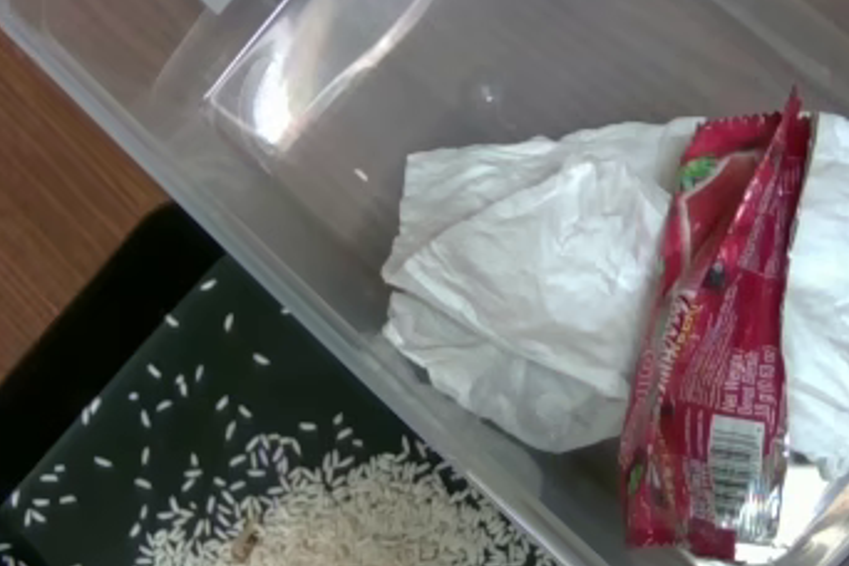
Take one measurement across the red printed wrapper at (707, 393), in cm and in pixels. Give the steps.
True span ≈ 12.9 cm
Edge pixels: (694, 551), (730, 120)
Span in the image = √((730 - 694)² + (551 - 120)²) = 433 px
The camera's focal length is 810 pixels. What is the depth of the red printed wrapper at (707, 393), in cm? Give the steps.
Depth = focal length · true span / span in the image = 810 · 12.9 / 433 = 24.1 cm
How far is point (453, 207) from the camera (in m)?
0.266
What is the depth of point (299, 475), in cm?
30.3
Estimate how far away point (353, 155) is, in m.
0.308
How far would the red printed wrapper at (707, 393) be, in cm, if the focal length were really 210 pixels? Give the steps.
Depth = focal length · true span / span in the image = 210 · 12.9 / 433 = 6.3 cm
